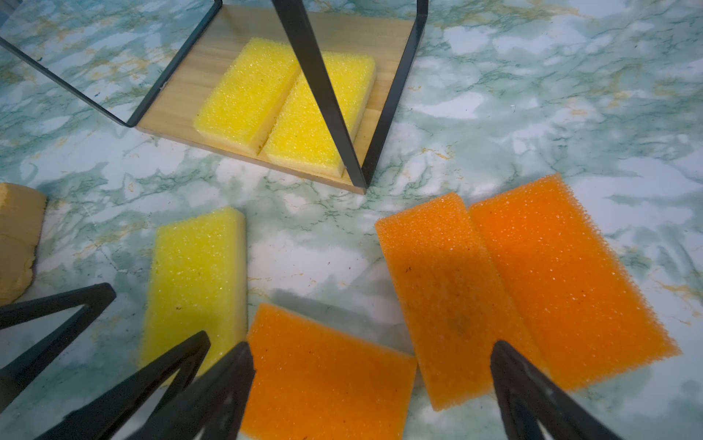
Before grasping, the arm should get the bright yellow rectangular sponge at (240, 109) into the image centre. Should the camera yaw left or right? Left.
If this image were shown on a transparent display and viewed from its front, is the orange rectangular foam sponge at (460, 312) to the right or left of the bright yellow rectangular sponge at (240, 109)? Right.
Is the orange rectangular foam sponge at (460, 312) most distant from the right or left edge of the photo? Left.
